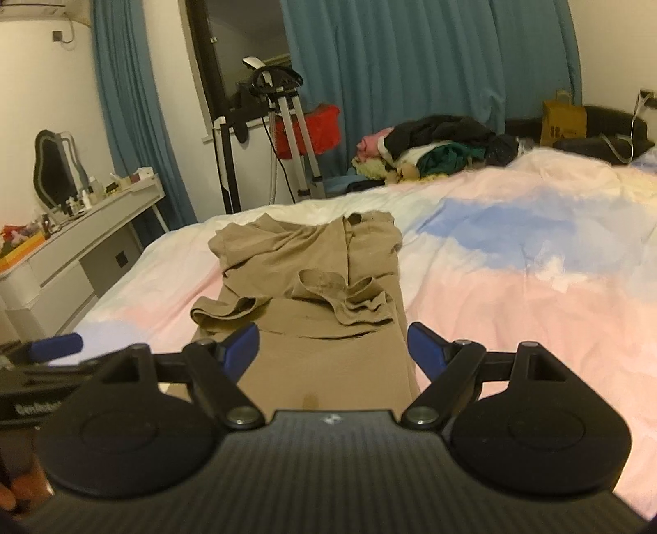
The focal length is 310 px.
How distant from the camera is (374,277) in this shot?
0.423 m

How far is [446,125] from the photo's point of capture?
1.241m

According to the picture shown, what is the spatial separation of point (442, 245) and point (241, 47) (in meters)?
2.007

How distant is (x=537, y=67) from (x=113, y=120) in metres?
2.882

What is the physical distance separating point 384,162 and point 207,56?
149.2 cm

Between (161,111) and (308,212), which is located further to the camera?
(161,111)

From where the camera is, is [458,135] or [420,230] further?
[458,135]

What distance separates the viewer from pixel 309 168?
1.491m

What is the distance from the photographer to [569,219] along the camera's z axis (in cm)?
44.5

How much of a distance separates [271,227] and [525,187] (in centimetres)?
55.7

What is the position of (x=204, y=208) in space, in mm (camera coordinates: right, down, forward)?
(-934, -354, 2065)

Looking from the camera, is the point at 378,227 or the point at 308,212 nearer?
the point at 378,227

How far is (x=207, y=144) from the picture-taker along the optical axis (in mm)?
1867

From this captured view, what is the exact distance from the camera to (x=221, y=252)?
466mm

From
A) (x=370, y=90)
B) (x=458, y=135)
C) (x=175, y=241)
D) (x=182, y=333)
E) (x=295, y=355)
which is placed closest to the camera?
(x=295, y=355)

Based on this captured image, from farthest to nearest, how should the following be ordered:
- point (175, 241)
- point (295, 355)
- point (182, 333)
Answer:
point (175, 241), point (182, 333), point (295, 355)

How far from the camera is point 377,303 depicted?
1.205ft

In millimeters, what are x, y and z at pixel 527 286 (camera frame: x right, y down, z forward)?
(261, 40, 352)

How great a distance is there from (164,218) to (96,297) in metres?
0.964

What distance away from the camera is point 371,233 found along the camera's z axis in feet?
1.721

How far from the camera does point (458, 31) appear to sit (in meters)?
1.300

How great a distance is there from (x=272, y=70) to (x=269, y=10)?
0.892m

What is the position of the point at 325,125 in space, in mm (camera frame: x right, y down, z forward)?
(-38, -613, 1333)
